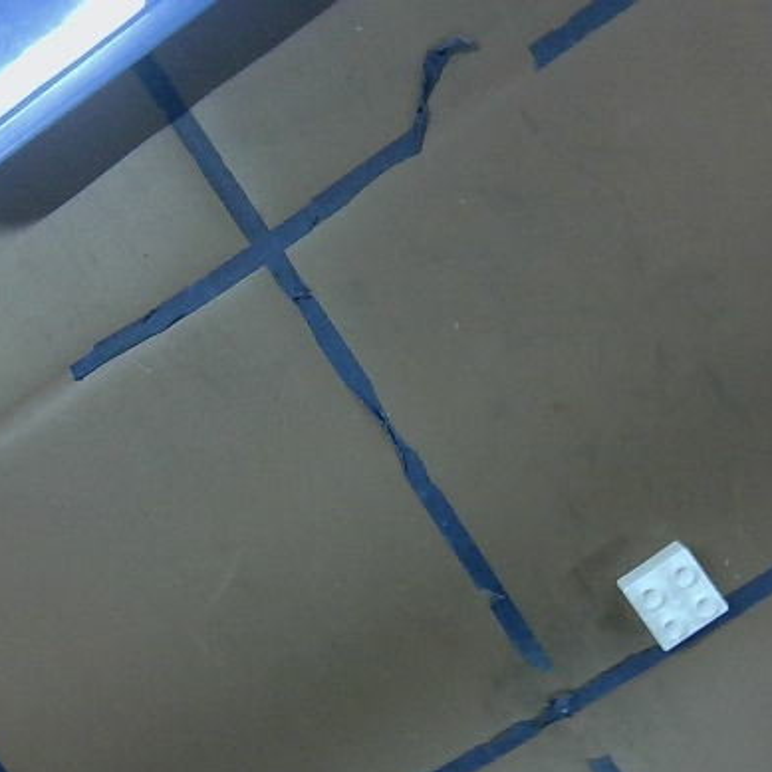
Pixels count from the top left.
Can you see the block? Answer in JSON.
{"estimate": true}
